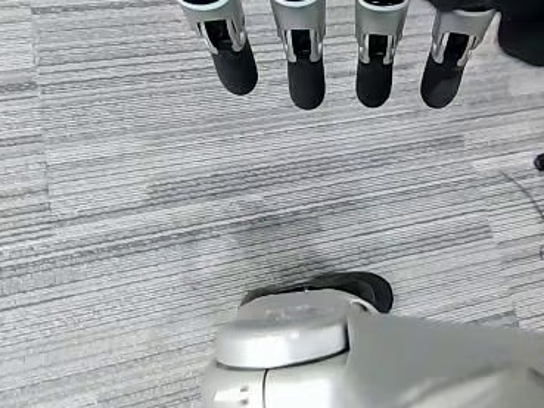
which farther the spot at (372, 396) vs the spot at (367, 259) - The spot at (367, 259)
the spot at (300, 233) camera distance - 565 millimetres
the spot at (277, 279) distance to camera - 554 millimetres
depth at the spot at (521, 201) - 586 millimetres
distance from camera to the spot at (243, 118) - 592 millimetres
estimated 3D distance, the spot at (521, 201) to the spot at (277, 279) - 342 millimetres
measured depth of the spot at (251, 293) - 549 millimetres
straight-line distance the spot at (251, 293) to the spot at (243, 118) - 218 millimetres
